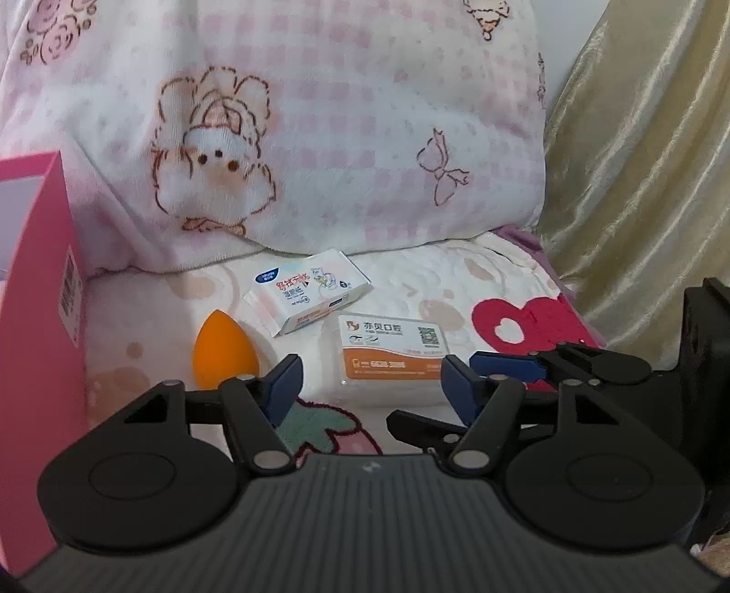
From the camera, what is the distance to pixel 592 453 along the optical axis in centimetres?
6.0

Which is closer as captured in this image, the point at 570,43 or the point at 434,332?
the point at 434,332

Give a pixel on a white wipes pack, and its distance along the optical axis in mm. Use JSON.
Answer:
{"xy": [307, 290], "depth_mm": 242}

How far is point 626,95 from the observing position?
50.3 cm

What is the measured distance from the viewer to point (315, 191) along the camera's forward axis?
0.870ft

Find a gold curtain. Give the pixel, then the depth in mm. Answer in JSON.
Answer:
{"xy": [648, 160], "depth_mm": 517}

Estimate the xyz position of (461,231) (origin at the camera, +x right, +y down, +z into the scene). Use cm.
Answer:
(10.8, -6.2, 38.7)

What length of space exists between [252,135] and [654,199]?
29.71 inches

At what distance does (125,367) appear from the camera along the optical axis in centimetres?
16.9

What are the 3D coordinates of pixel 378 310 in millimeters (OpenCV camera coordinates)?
(8, 22, 280)

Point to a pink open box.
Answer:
(39,329)

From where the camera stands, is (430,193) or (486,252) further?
(486,252)

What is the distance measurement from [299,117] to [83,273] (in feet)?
0.654

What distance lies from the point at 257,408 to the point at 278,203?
0.623 ft

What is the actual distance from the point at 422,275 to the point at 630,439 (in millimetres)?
275

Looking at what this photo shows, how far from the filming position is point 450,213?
0.354m

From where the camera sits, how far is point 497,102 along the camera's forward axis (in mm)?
334

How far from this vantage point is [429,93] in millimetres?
293

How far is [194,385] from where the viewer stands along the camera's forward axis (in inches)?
7.24

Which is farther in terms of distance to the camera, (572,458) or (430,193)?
(430,193)

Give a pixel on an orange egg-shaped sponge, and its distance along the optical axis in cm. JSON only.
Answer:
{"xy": [222, 354], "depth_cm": 17.2}
